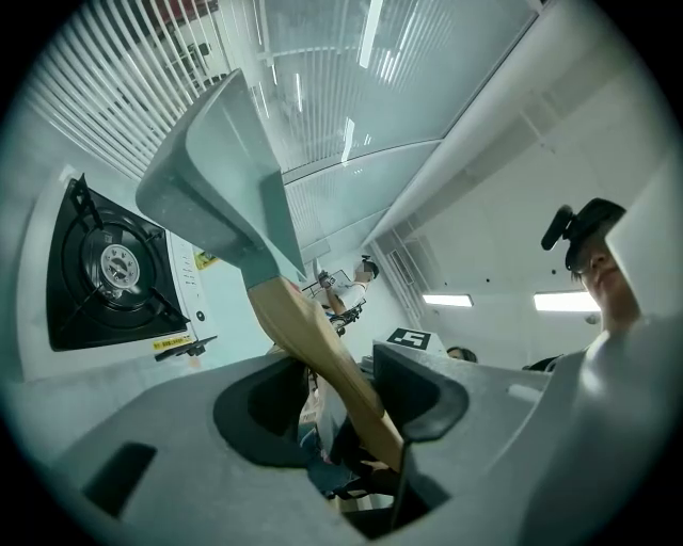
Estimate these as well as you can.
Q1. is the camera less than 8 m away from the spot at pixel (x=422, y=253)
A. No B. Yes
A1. B. Yes

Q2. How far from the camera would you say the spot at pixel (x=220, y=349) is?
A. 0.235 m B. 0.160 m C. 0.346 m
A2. C. 0.346 m

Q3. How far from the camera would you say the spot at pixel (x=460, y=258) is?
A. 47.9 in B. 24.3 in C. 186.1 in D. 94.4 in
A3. D. 94.4 in

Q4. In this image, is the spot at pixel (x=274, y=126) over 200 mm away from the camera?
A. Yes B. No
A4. A. Yes

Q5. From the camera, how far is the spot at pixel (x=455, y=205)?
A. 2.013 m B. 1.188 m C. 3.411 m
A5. A. 2.013 m

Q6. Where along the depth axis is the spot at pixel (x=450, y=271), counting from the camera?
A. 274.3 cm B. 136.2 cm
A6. A. 274.3 cm

